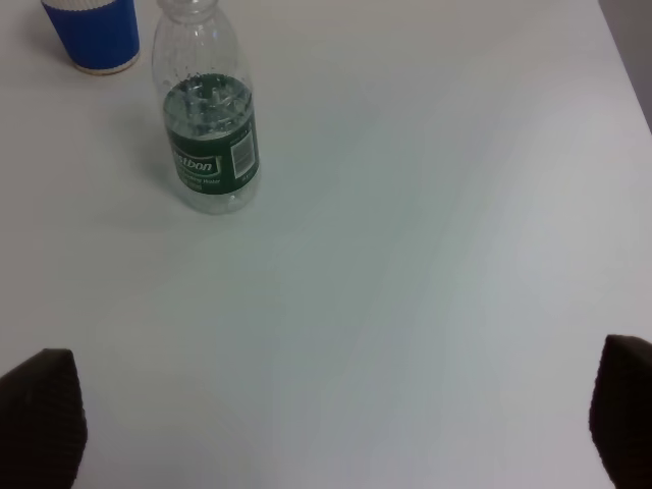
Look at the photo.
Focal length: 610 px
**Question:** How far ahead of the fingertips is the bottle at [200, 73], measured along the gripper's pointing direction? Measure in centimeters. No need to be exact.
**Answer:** 27

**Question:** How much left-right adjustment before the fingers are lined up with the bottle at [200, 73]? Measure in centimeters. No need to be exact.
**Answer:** 8 left

